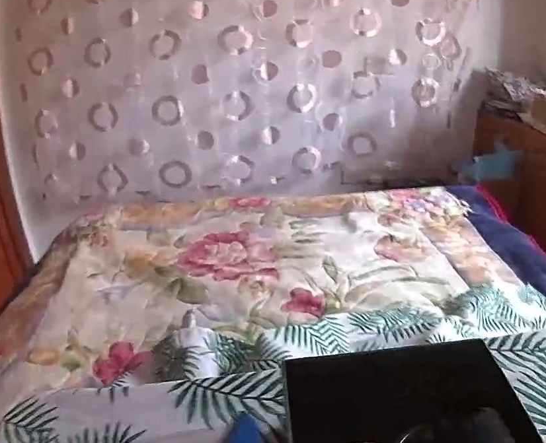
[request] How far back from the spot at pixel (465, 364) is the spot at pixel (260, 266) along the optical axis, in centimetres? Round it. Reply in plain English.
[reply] The depth of the spot at pixel (260, 266) exceeds that of the spot at pixel (465, 364) by 77 cm.
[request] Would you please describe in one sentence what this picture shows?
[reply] A bed covered with a floral quilt and a white cloth with green leaves stands in front of a pale curtain patterned with circles, with a black rectangular object in the foreground.
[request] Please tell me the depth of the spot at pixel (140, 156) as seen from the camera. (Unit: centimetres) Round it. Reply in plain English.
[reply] From the lens, the spot at pixel (140, 156) is about 193 cm away.
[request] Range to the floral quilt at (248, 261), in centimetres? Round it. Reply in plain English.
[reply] The camera is separated from the floral quilt at (248, 261) by 102 cm.
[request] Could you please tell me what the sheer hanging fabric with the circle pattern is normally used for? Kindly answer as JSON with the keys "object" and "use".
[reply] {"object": "curtain", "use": "covering a window to give privacy and soften the light"}
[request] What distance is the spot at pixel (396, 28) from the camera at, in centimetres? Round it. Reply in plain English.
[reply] The spot at pixel (396, 28) appears at a camera distance of 178 cm.
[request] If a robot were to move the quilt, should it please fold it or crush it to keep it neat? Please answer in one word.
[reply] Fold
